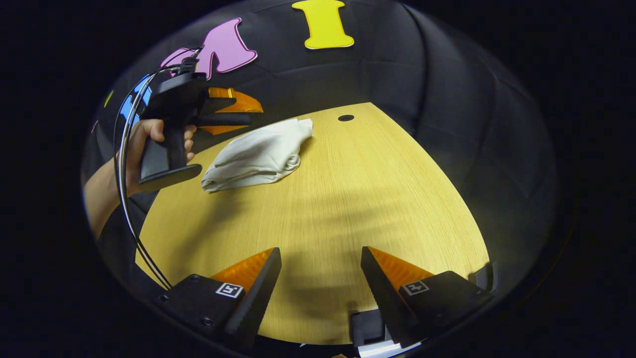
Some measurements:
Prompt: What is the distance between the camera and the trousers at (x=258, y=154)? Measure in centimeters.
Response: Roughly 36.5cm.

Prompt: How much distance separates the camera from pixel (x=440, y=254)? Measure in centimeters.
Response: Looks like 15.9cm.

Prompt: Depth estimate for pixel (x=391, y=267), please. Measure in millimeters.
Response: Somewhere near 98mm.

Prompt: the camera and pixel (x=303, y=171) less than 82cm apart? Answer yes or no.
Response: yes

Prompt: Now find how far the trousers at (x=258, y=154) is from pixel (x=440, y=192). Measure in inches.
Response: About 16.2in.

